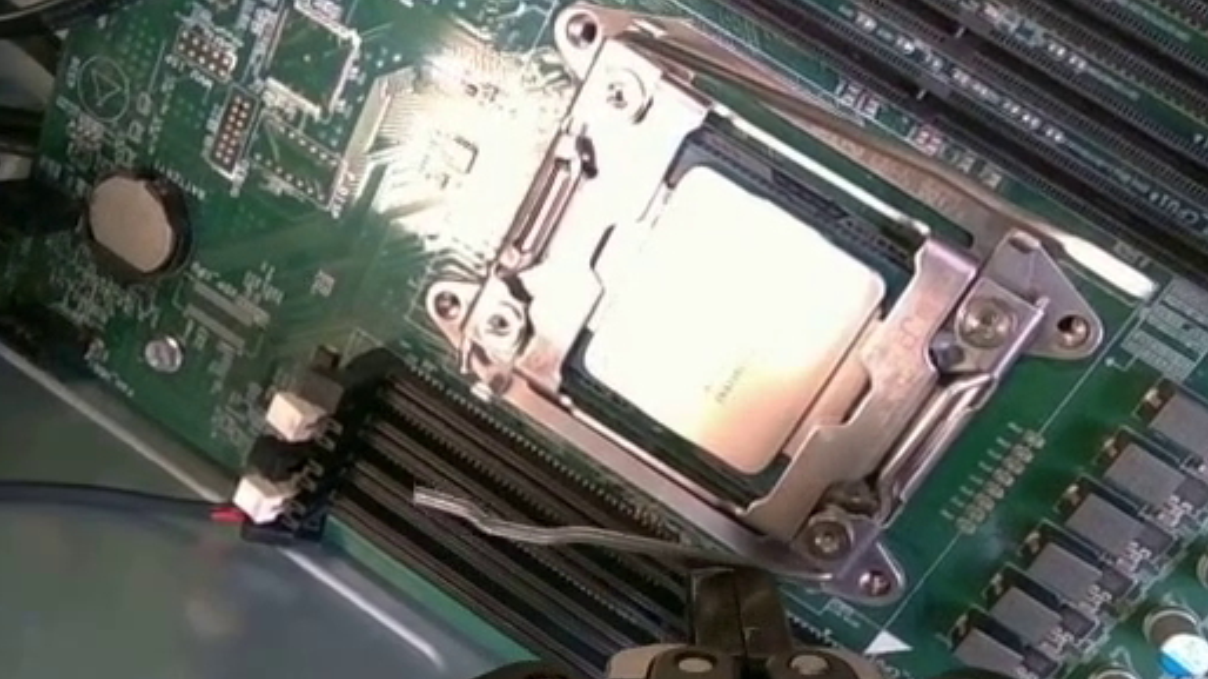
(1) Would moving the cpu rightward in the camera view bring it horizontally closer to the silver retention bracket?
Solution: Yes
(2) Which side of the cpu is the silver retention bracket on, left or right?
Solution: Right
